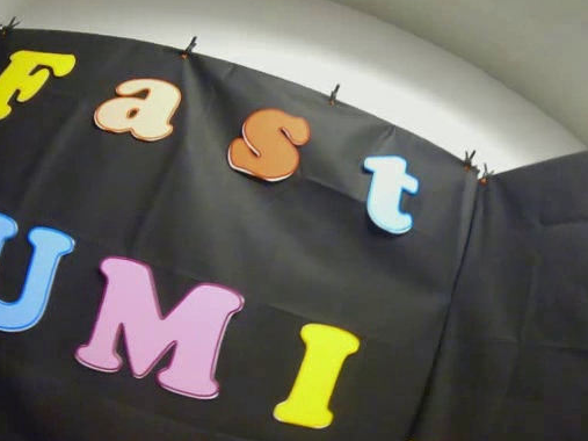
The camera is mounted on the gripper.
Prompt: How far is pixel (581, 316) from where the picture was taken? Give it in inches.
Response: Maybe 25.7 inches.

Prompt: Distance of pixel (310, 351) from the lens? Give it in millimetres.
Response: Depth: 863 millimetres.

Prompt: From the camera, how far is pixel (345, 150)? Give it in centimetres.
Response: Depth: 113.9 centimetres.

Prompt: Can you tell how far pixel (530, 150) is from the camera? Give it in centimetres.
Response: Around 162.9 centimetres.

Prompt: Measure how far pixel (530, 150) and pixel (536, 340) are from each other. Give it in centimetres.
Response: Roughly 134.1 centimetres in a straight line.

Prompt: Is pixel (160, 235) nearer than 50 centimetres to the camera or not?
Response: No

